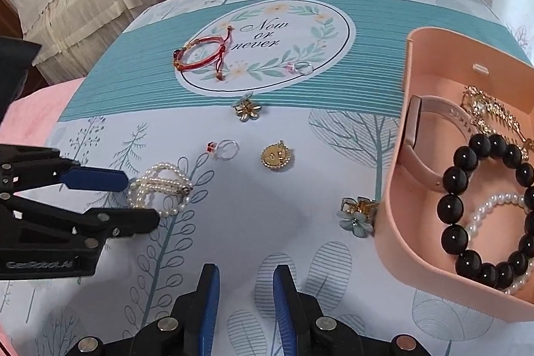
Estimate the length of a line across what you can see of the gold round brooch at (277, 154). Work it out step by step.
Physical size ≈ 2.0 cm
Edge pixels: (263, 164), (288, 148)
Size in pixels = √((288 − 263)² + (164 − 148)²) = 30 px
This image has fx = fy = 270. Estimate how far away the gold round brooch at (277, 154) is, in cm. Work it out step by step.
Distance = focal length × physical size / size in pixels = 270 × 2.0 / 30 = 18.0 cm
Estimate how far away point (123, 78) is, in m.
0.31
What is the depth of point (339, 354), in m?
0.06
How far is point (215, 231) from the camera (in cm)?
17.0
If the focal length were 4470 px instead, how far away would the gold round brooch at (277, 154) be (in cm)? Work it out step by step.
Distance = focal length × physical size / size in pixels = 4470 × 2.0 / 30 = 298.0 cm
